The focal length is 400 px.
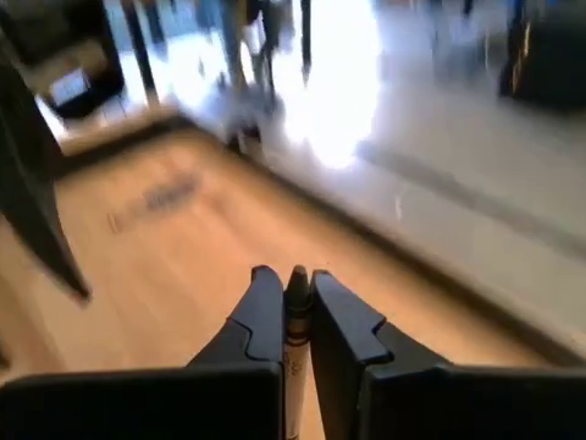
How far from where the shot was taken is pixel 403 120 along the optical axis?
100.05 inches

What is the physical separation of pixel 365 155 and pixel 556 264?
104.4 cm

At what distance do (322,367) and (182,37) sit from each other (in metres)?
3.69

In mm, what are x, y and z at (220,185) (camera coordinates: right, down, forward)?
(-104, -50, 562)

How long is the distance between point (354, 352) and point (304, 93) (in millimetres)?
3007

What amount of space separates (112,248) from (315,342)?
44.0 cm

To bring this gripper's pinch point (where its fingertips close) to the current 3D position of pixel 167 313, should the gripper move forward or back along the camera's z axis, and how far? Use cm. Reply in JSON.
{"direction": "forward", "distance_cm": 28.3}

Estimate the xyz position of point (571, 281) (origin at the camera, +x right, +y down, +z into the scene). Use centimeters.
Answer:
(102.2, 22.7, 151.7)

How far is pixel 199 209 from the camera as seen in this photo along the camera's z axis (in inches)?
20.51

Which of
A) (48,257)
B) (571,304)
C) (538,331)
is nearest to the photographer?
(48,257)

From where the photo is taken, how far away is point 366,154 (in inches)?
88.84

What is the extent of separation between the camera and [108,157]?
60.8 centimetres

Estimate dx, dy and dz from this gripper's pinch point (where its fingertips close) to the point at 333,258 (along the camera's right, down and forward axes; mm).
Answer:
(42, 24, 338)

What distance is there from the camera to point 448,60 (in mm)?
3265

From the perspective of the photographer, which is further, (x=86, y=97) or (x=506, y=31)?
(x=506, y=31)

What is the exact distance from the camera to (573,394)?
0.04 meters

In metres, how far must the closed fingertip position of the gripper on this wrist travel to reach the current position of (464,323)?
0.32

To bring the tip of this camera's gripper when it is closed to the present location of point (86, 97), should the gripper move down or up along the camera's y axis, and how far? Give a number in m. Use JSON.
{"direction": "up", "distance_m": 0.075}

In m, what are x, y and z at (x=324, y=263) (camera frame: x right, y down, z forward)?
(0.034, 0.048, 0.443)

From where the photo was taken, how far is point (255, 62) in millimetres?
2941

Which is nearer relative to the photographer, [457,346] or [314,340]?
[314,340]

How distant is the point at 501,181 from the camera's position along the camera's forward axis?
2017 mm

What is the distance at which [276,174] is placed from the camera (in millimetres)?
556

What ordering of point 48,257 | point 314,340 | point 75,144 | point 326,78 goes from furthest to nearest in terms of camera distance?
point 326,78
point 75,144
point 48,257
point 314,340

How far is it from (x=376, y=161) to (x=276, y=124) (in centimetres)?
73.6

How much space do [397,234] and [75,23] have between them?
1.225ft

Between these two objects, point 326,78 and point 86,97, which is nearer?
point 86,97
